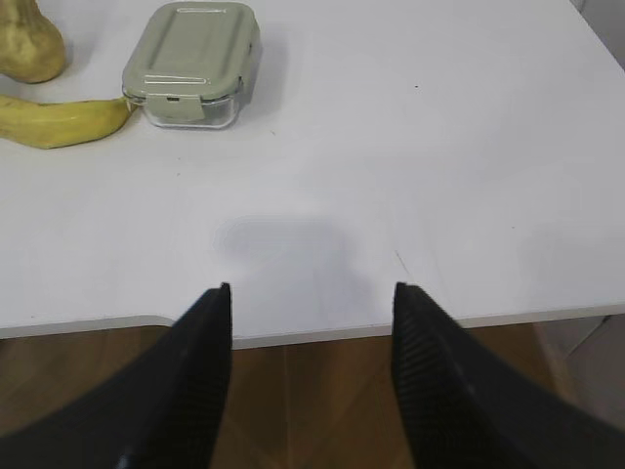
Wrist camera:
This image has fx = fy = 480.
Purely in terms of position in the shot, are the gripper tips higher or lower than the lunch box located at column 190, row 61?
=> Lower.
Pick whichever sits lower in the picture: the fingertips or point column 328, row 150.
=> The fingertips.
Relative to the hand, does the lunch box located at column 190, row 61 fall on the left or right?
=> Left.
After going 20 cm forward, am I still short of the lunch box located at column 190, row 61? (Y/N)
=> Y.
